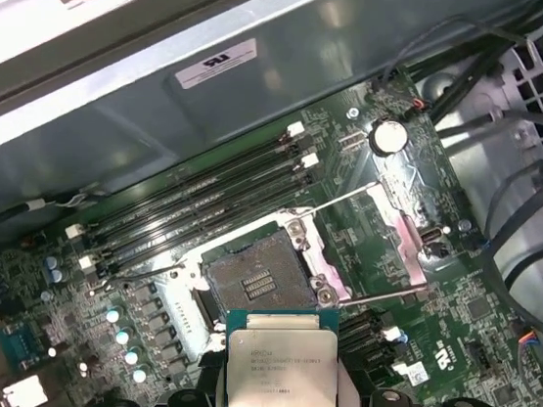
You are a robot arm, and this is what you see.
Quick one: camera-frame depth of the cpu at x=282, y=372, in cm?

14.4 cm.

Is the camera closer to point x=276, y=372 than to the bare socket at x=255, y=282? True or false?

True.

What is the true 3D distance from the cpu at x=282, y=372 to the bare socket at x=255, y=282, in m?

0.104 m.

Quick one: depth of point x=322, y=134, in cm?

25.3 cm.

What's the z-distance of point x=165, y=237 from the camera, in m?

0.248 m.

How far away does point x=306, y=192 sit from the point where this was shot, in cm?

25.1 cm.

